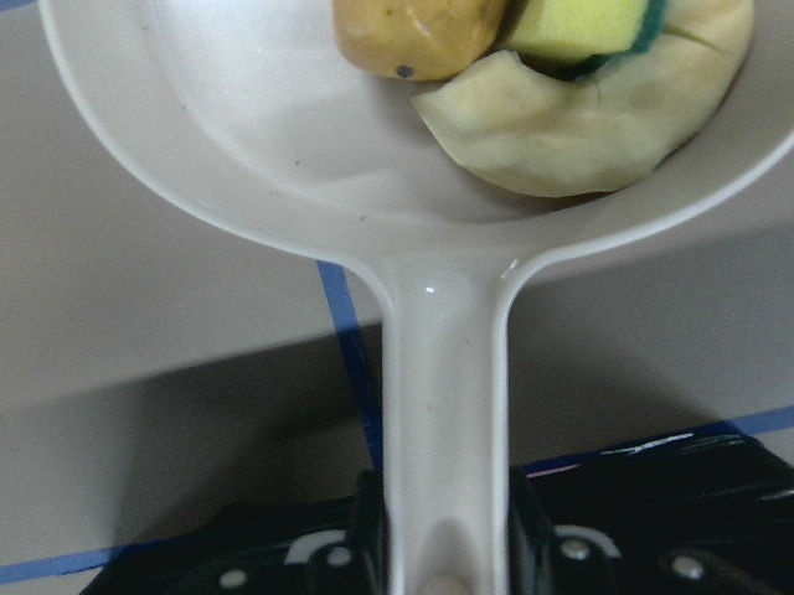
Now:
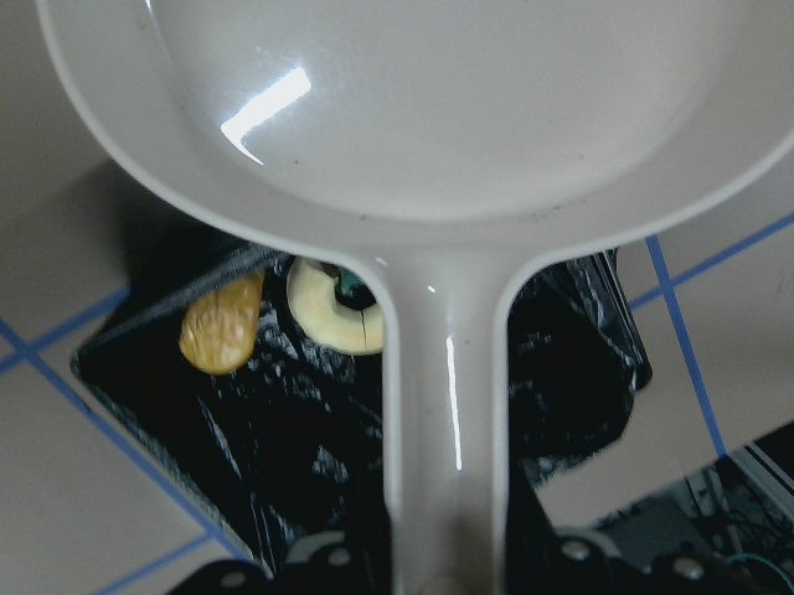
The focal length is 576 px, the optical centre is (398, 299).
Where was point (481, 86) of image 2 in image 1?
out of view
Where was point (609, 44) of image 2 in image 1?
out of view
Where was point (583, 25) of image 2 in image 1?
out of view
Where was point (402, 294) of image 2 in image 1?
moved
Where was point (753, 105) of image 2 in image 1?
out of view
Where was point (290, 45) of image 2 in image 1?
out of view
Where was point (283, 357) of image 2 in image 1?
out of view
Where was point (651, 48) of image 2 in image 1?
out of view
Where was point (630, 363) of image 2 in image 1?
out of view
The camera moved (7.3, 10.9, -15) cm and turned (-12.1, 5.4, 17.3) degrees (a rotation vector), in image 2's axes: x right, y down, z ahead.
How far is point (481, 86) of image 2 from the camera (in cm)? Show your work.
Same point in image 1: out of view, so can't triangulate
Depth ≈ 20.1 cm
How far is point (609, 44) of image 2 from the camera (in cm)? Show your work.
Same point in image 1: out of view, so can't triangulate
Depth ≈ 19.4 cm
